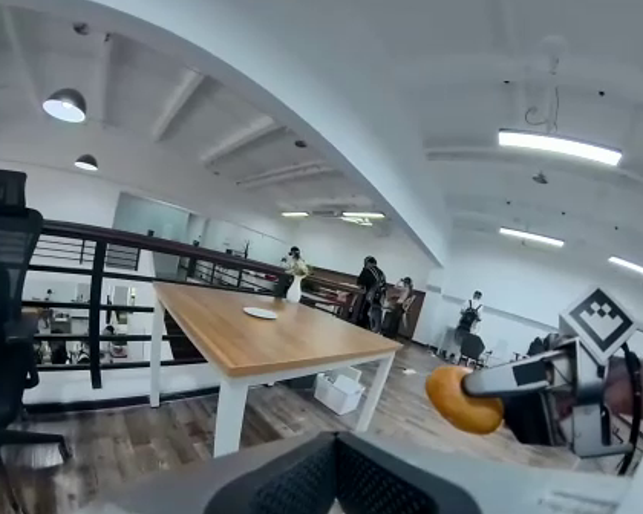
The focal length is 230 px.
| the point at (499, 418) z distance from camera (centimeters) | 15 |
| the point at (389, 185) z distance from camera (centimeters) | 289 |
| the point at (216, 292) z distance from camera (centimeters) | 123 |
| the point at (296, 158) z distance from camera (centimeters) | 508 |
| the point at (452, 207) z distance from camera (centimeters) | 478 |
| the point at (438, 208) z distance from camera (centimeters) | 445 |
